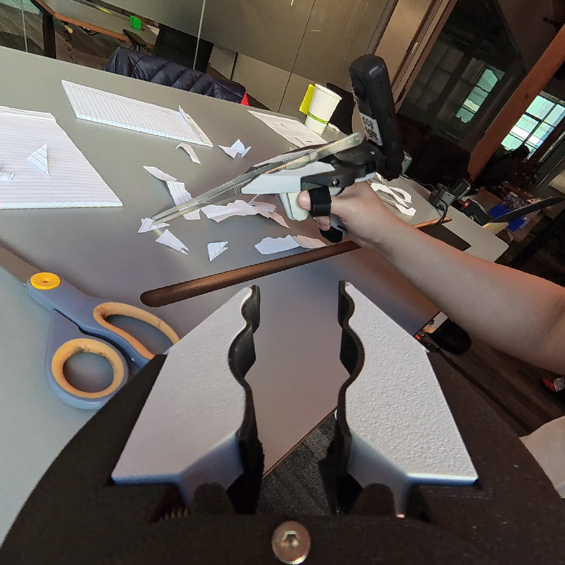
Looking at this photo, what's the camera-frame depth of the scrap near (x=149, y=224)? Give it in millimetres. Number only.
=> 365
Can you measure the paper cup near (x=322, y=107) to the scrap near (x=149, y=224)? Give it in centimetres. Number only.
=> 84.6
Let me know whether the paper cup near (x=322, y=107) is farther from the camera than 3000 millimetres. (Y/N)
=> N
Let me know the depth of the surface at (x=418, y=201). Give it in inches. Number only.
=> 36.3
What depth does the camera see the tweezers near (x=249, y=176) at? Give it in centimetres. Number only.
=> 36.9
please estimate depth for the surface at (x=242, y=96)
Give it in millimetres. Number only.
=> 1270
